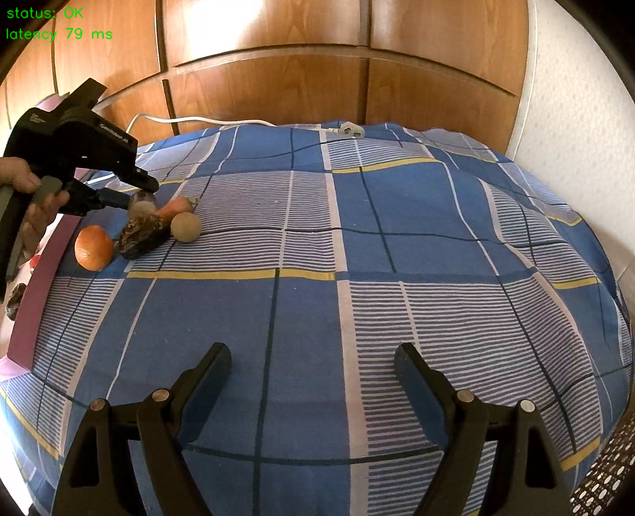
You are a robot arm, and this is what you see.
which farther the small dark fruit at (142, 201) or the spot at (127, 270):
the small dark fruit at (142, 201)
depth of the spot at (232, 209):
8 inches
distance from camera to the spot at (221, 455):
3 inches
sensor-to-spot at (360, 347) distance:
5 inches
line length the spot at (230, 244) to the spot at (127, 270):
4 inches
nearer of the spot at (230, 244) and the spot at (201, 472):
the spot at (201, 472)
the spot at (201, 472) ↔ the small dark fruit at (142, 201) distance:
9 inches
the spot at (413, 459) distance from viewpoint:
3 inches
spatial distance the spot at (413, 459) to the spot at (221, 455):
3 inches
